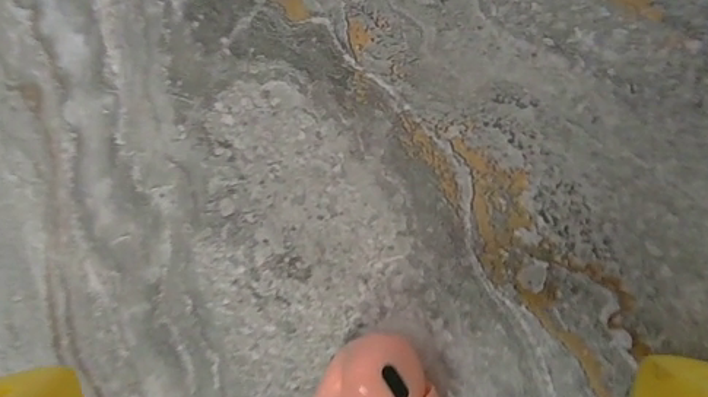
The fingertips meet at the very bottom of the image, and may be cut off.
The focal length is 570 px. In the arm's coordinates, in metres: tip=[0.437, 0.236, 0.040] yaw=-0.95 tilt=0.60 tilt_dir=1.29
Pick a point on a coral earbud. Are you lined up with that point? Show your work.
Coral earbud: at (374, 377)
Where the gripper would land if lowered straight down: (369, 378)
Offset right in the picture ~ 0.001 m
Offset up in the picture ~ 0.000 m
Picture right, in the arm's axes = (cos(yaw), sin(yaw)) = (cos(-0.95), sin(-0.95)) = (0.582, -0.813)
Picture up, in the arm's axes = (-sin(yaw), cos(yaw)) = (0.813, 0.582)
Move = offset right * picture right + offset up * picture up = 0.001 * (0.582, -0.813) + 0.000 * (0.813, 0.582) = (0.001, -0.001) m
Target = tip + move = (0.437, 0.236) + (0.001, -0.001) = (0.438, 0.235) m
Length of the move = sqrt(0.001**2 + (-0.001)**2) = 0.001 m
Lined up (within 0.02 m)? 0.001 < 0.02, so yes
